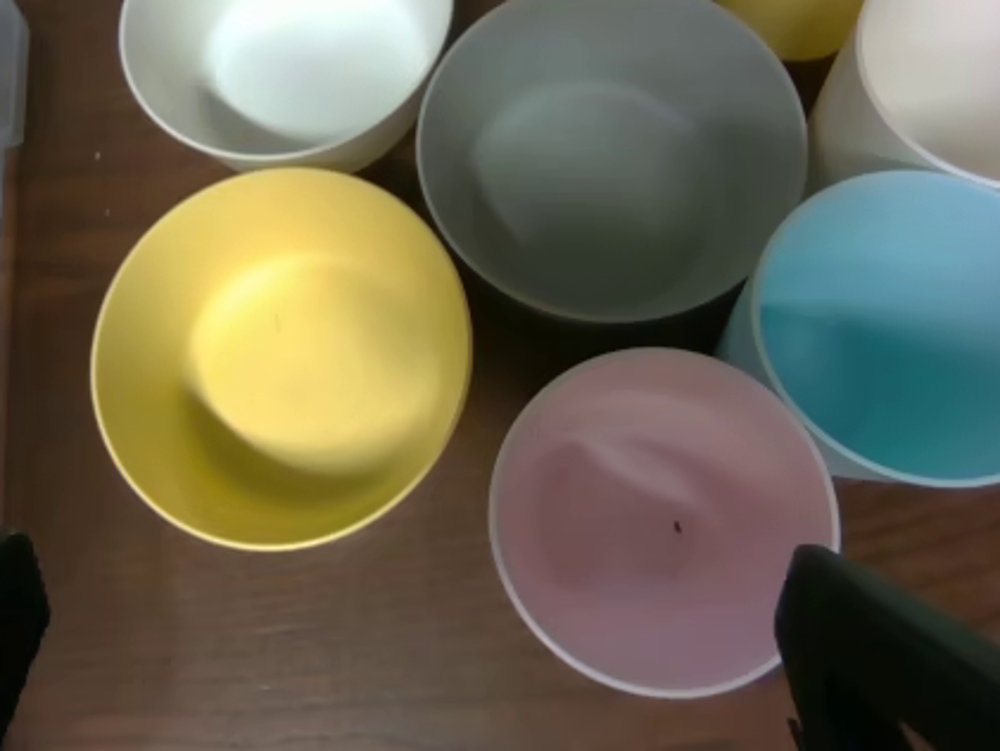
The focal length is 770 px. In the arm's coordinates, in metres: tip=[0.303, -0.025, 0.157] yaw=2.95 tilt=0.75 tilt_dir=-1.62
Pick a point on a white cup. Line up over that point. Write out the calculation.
White cup: at (989, 39)
Going straight down, the gripper lands at: (468, 579)
Error right in the image ≈ 0.162 m
Error up in the image ≈ 0.155 m
Image right, in the arm's axes = (cos(yaw), sin(yaw)) = (cos(2.95), sin(2.95)) = (-0.982, 0.190)
Image up, in the arm's axes = (-sin(yaw), cos(yaw)) = (-0.190, -0.982)
Move = error right × image right + error up × image up = 0.162 × (-0.982, 0.190) + 0.155 × (-0.190, -0.982) = (-0.189, -0.121) m
New position = tip + move = (0.303, -0.025) + (-0.189, -0.121) = (0.114, -0.146) m
Length of the move = √((-0.189)² + (-0.121)²) = 0.224 m
Lined up before moving (within 0.02 m)? 0.224 ≥ 0.02, so no
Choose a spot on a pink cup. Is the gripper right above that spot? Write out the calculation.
Pink cup: at (663, 519)
Going straight down, the gripper lands at: (468, 579)
Error right in the image ≈ 0.063 m
Error up in the image ≈ 0.019 m
Image right, in the arm's axes = (cos(yaw), sin(yaw)) = (cos(2.95), sin(2.95)) = (-0.982, 0.190)
Image up, in the arm's axes = (-sin(yaw), cos(yaw)) = (-0.190, -0.982)
Move = error right × image right + error up × image up = 0.063 × (-0.982, 0.190) + 0.019 × (-0.190, -0.982) = (-0.065, -0.007) m
New position = tip + move = (0.303, -0.025) + (-0.065, -0.007) = (0.238, -0.032) m
Length of the move = √((-0.065)² + (-0.007)²) = 0.065 m
Lined up (within 0.02 m)? 0.065 ≥ 0.02, so no
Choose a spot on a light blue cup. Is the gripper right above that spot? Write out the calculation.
Light blue cup: at (929, 324)
Going straight down, the gripper lands at: (468, 579)
Error right in the image ≈ 0.140 m
Error up in the image ≈ 0.073 m
Image right, in the arm's axes = (cos(yaw), sin(yaw)) = (cos(2.95), sin(2.95)) = (-0.982, 0.190)
Image up, in the arm's axes = (-sin(yaw), cos(yaw)) = (-0.190, -0.982)
Move = error right × image right + error up × image up = 0.140 × (-0.982, 0.190) + 0.073 × (-0.190, -0.982) = (-0.151, -0.045) m
New position = tip + move = (0.303, -0.025) + (-0.151, -0.045) = (0.152, -0.070) m
Length of the move = √((-0.151)² + (-0.045)²) = 0.158 m
Lined up (within 0.02 m)? 0.158 ≥ 0.02, so no
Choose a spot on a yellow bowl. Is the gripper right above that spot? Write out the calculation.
Yellow bowl: at (281, 360)
Going straight down, the gripper lands at: (468, 579)
Error right in the image ≈ -0.065 m
Error up in the image ≈ 0.075 m
Image right, in the arm's axes = (cos(yaw), sin(yaw)) = (cos(2.95), sin(2.95)) = (-0.982, 0.190)
Image up, in the arm's axes = (-sin(yaw), cos(yaw)) = (-0.190, -0.982)
Move = error right × image right + error up × image up = -0.065 × (-0.982, 0.190) + 0.075 × (-0.190, -0.982) = (0.050, -0.086) m
New position = tip + move = (0.303, -0.025) + (0.050, -0.086) = (0.353, -0.111) m
Length of the move = √(0.050² + (-0.086)²) = 0.099 m
Lined up (within 0.02 m)? 0.099 ≥ 0.02, so no
